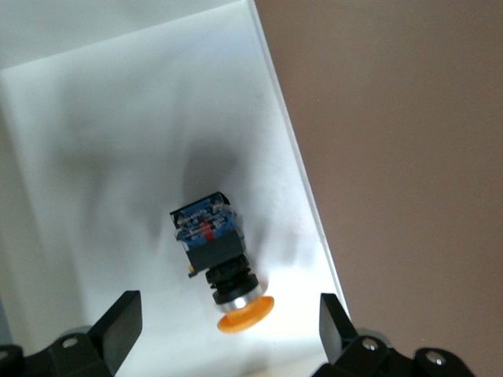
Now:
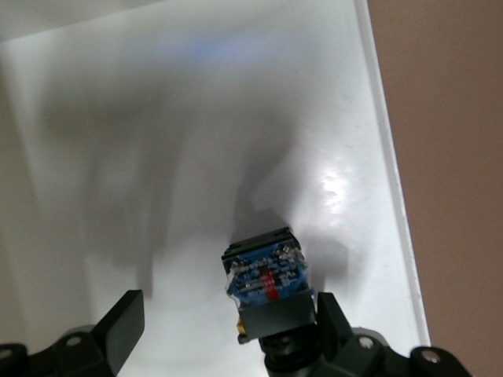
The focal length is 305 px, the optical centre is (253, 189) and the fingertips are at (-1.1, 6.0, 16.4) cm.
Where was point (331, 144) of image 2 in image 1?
[249, 130]
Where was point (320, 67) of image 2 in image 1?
[236, 77]
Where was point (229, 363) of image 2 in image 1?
[185, 297]
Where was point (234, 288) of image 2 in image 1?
[181, 235]
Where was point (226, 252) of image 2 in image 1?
[174, 210]
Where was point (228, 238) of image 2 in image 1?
[179, 205]
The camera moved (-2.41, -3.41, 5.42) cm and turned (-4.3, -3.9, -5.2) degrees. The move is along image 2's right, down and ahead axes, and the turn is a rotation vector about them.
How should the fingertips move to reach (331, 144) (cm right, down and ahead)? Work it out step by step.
Same point in image 1: (249, 130)
Lens distortion: small
Without the rotation = (249, 130) rotated by (4.3, 3.9, 5.2) degrees = (276, 107)
Parallax in x = 276 - 331 = -55 px
Pixels from centre = 276 - 253 = 23 px
Depth = (focal length · move right - pixels from centre · move ahead) / parallax = (305 · (-2.41) - 23 · 5.42) / (-55) = (-735.05 - 124.66) / (-55) = -859.71 / (-55) = 15.6 cm
Right of the camera = (x - centre x) · depth / focal length = (331 - 253) · 15.6 / 305 = 4.0 cm
Down from the camera = (y - centre y) · depth / focal length = (144 - 189) · 15.6 / 305 = -2.3 cm
Offset = (right, down, depth) - fingertips = (4.0, -2.3, 15.6) - (-1.1, 6.0, 16.4) = (5.1, -8.3, -0.8) cm
Between the fingers? no
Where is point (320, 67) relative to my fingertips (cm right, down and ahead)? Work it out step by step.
Same point in image 1: (236, 77)
Lens distortion: small
Without the rotation = (236, 77) rotated by (4.3, 3.9, 5.2) degrees = (268, 50)
Parallax in x = 268 - 320 = -52 px
Pixels from centre = 268 - 253 = 15 px
Depth = (focal length · move right - pixels from centre · move ahead) / parallax = (305 · (-2.41) - 15 · 5.42) / (-52) = (-735.05 - 81.3) / (-52) = -816.35 / (-52) = 15.7 cm
Right of the camera = (x - centre x) · depth / focal length = (320 - 253) · 15.7 / 305 = 3.4 cm
Down from the camera = (y - centre y) · depth / focal length = (67 - 189) · 15.7 / 305 = -6.3 cm
Offset = (right, down, depth) - fingertips = (3.4, -6.3, 15.7) - (-1.1, 6.0, 16.4) = (4.5, -12.3, -0.7) cm
Between the fingers? no
